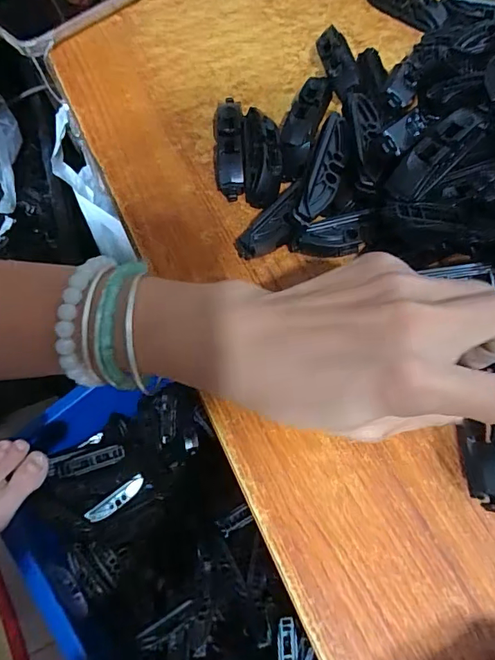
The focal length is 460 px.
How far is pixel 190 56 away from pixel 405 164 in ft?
0.719

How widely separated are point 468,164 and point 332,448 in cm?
16.6

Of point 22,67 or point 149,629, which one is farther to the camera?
point 22,67

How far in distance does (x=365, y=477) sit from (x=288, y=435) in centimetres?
4.0

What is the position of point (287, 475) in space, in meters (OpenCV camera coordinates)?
(0.019, 0.066, 0.216)

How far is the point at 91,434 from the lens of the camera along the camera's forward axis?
616 mm

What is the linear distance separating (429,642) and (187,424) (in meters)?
0.453

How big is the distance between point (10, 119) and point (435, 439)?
31.21 inches

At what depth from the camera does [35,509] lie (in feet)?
1.823

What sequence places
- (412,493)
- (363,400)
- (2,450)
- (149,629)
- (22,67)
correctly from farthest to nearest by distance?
1. (22,67)
2. (149,629)
3. (2,450)
4. (412,493)
5. (363,400)

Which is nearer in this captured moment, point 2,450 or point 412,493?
point 412,493

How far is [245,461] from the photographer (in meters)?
0.221

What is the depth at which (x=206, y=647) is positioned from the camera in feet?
1.669

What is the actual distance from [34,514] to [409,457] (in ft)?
1.585

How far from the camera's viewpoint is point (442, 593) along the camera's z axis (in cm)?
19.1

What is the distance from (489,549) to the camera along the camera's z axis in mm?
196

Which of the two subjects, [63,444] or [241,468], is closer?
[241,468]

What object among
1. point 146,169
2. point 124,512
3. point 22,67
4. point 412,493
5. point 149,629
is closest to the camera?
point 412,493

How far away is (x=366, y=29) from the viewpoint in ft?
1.134

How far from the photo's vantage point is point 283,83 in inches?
12.89

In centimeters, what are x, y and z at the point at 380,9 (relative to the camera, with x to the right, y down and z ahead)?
(11.0, -26.6, 35.0)

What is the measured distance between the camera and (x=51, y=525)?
550 millimetres

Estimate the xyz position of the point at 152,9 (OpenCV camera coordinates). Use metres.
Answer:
(-0.082, -0.278, 0.379)
